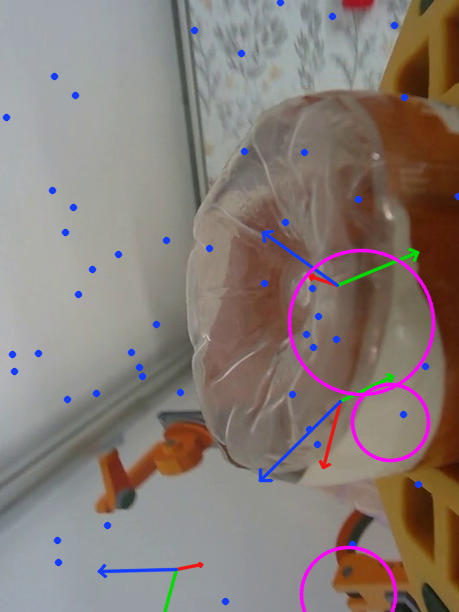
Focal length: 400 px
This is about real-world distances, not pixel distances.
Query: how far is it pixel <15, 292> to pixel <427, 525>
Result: Approx. 45.4 cm.
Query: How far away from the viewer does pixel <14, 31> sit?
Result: Approx. 39.5 cm.
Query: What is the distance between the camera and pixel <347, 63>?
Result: Approx. 45.3 cm.
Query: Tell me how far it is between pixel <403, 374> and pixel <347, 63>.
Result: Approx. 50.7 cm.
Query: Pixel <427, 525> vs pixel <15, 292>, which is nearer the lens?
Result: Pixel <427, 525>.
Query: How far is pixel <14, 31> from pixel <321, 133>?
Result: Approx. 47.0 cm.
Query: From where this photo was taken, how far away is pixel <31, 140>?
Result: Approx. 42.3 cm.
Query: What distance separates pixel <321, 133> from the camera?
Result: Approx. 6.5 cm.
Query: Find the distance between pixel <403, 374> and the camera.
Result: Approx. 4.9 cm.
